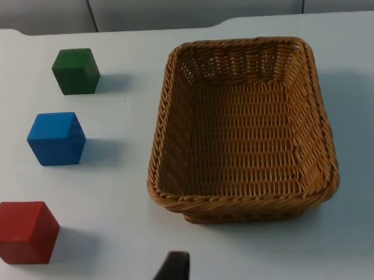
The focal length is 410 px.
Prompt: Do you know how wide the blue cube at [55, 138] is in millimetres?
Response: Best guess: 76 millimetres.

